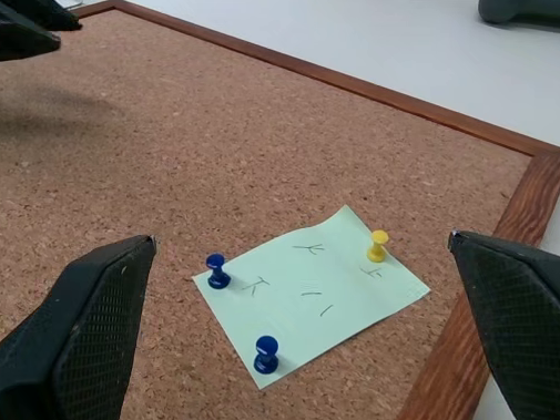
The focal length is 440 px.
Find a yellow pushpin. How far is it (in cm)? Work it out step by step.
Pixel: (377, 253)
Opposite edges: (374, 260), (382, 230)
Size in pixels = sqrt((382 - 374)^2 + (260 - 230)^2) = 31 px
True size: about 1.3 cm
Distance = focal length * true size / size in pixels = 440 * 1.3 / 31 = 18.5 cm
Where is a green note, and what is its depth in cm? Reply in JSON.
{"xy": [307, 288], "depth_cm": 16.3}
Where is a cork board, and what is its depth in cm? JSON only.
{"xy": [152, 130], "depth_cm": 24.1}
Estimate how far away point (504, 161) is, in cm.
23.7
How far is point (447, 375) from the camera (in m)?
0.14
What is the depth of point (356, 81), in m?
0.30
